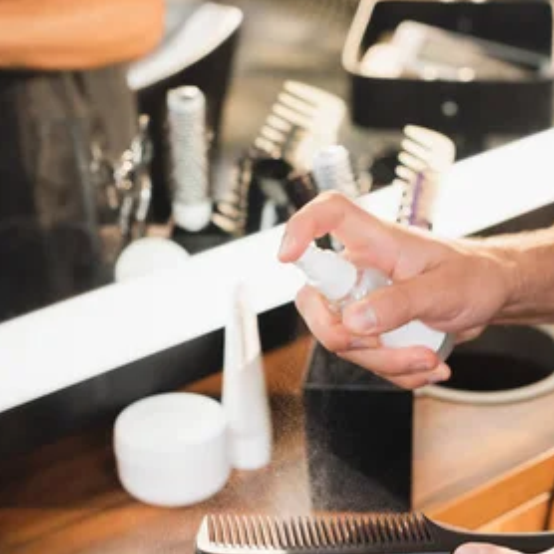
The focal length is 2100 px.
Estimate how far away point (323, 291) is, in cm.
112.8
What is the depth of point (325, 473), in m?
1.168
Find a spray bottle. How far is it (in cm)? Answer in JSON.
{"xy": [359, 289], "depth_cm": 113.4}
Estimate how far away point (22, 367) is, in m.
1.232
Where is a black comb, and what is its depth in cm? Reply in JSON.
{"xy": [367, 539], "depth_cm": 103.5}
